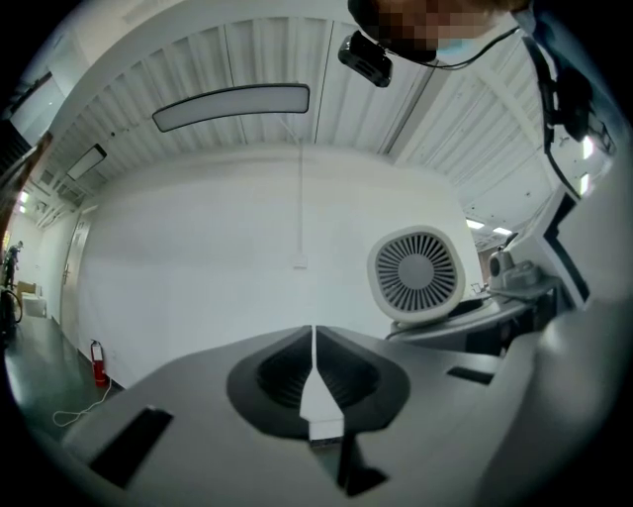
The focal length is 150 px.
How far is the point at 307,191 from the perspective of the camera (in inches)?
45.04

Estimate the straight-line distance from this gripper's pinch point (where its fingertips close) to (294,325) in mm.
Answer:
837

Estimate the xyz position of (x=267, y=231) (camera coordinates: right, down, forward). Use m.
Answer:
(-0.342, -0.158, 1.005)

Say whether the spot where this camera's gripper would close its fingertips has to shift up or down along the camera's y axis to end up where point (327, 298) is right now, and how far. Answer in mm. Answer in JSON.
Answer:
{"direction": "down", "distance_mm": 229}

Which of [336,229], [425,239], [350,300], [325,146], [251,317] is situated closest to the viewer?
[425,239]

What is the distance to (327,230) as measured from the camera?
106.1 centimetres

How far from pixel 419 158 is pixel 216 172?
230.3 centimetres

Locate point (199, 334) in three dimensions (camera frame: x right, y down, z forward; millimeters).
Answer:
(-754, 517, 745)

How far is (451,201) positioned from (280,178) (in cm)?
201.0

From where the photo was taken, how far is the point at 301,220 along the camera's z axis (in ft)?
3.473

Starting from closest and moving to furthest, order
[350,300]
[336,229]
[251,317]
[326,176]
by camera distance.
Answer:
1. [251,317]
2. [350,300]
3. [336,229]
4. [326,176]

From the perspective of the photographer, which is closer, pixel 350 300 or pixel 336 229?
pixel 350 300

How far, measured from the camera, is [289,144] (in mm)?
1315

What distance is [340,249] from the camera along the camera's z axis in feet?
3.377

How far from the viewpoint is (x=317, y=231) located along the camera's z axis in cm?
105.0

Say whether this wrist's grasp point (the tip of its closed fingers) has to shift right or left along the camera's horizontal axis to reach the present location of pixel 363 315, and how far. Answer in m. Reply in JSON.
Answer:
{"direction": "right", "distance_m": 0.298}

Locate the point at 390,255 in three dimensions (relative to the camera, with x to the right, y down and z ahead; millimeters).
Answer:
(59, 2, 113)

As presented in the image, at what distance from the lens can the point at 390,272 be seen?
113 millimetres

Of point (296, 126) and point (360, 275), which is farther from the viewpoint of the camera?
point (296, 126)

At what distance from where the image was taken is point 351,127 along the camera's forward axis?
118.1 centimetres

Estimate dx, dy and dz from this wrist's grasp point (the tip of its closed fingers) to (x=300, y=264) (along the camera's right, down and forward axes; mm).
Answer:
(-111, 16, 821)

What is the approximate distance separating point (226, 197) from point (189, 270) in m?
0.627

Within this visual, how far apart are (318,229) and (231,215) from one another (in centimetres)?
66.0

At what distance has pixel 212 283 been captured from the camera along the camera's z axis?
853 mm

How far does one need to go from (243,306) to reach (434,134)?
7.898ft

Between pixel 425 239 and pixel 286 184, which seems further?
pixel 286 184

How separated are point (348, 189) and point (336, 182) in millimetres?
120
